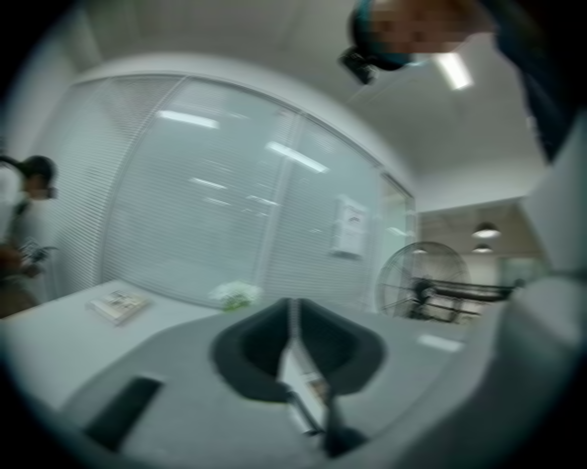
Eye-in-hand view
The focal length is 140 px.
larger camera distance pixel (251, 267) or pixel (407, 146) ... pixel (407, 146)
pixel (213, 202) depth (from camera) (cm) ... 72.8
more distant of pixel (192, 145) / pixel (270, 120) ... pixel (270, 120)
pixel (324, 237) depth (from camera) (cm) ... 101.7
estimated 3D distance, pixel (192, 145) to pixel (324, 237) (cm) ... 110.6
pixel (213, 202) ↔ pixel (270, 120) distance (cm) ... 76.6
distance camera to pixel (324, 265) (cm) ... 100.6
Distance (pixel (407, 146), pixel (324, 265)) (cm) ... 273.0
